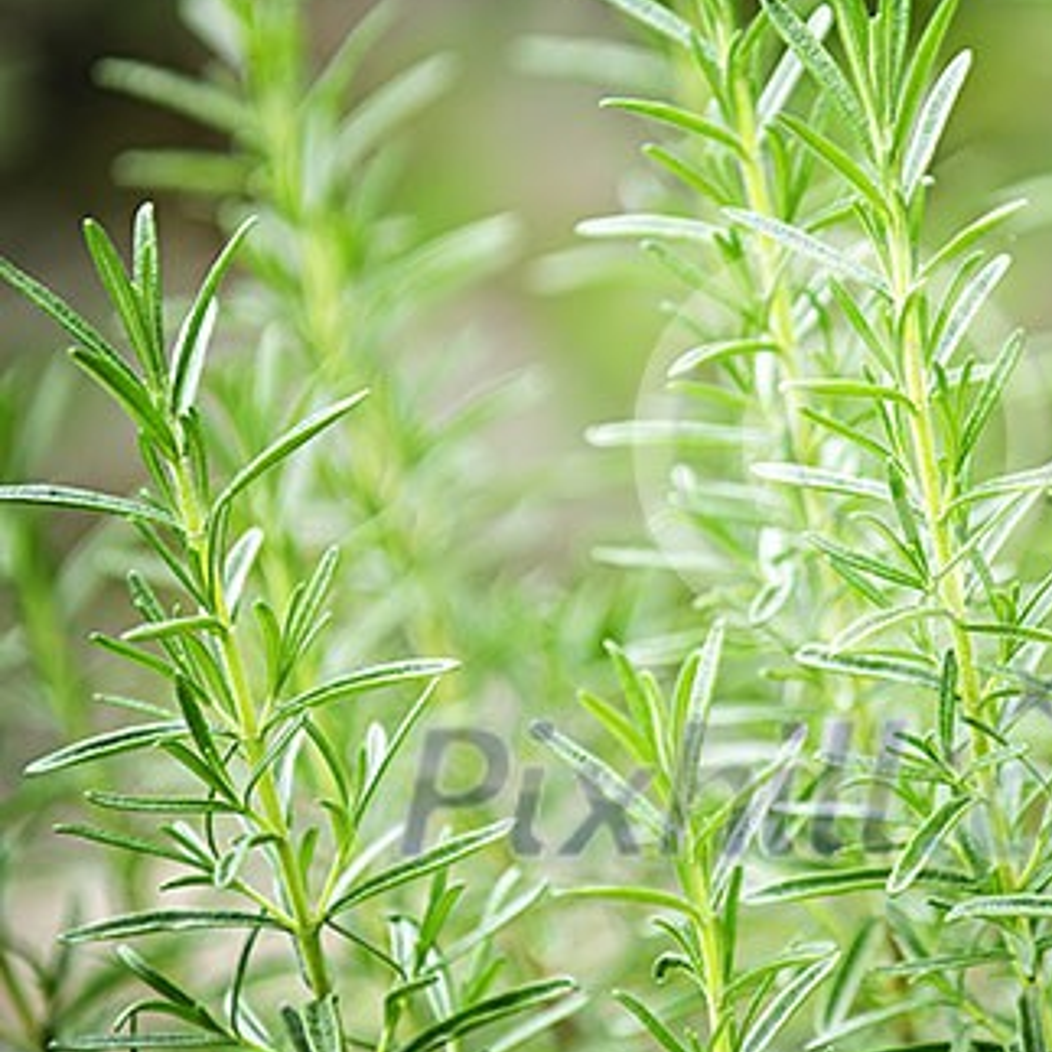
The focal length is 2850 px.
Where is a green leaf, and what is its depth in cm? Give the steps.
Pixel: (167, 923)
Edge pixels: (60, 936), (281, 926)
Size in pixels = √((281 − 60)² + (936 − 926)²) = 221 px
True size ≈ 2.5 cm
Distance = focal length × true size ÷ size in pixels = 2850 × 2.5 ÷ 221 = 32.2 cm
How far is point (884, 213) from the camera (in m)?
0.325
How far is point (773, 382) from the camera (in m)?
0.375
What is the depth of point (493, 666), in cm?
43.5
